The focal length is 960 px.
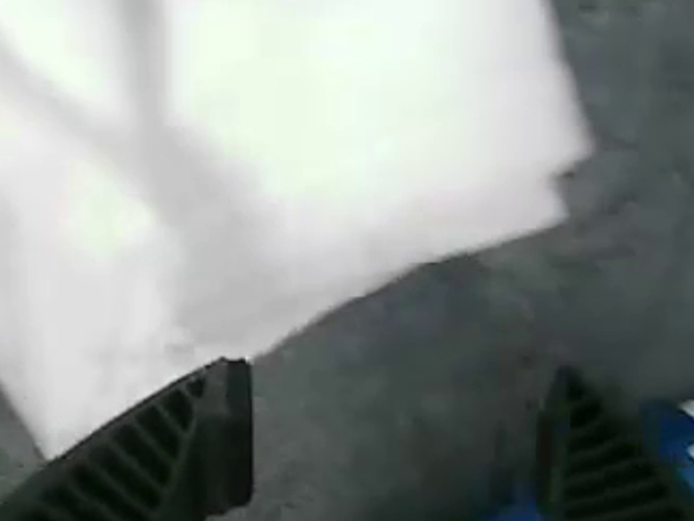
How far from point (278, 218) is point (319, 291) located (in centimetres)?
2.0

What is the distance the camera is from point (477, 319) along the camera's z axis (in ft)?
0.74

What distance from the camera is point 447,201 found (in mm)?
214

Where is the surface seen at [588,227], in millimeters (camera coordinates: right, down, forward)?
(56, -8, 226)

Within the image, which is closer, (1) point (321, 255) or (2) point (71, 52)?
(2) point (71, 52)

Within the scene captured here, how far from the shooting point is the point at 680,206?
232 millimetres

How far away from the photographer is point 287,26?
0.624 feet

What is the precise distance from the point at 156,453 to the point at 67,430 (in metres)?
0.10

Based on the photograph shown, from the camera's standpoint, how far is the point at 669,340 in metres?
0.24

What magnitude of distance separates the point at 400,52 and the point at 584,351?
89 mm

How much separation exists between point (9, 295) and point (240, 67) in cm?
6.5

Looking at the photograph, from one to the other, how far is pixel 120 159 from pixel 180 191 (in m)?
0.01

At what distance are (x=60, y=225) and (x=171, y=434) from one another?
87 millimetres

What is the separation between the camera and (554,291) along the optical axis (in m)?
0.23

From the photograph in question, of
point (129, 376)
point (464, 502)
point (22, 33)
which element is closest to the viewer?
point (22, 33)

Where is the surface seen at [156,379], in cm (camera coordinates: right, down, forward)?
(-4.1, 2.6, 20.7)

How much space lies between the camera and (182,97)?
0.619 ft

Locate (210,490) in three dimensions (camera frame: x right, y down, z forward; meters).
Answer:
(-0.017, 0.029, 0.122)

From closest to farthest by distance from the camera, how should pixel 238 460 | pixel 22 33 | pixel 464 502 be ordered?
1. pixel 238 460
2. pixel 22 33
3. pixel 464 502

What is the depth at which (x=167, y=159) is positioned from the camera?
0.19 metres

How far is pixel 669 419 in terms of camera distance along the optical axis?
0.801 ft

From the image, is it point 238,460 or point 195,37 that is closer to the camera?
point 238,460
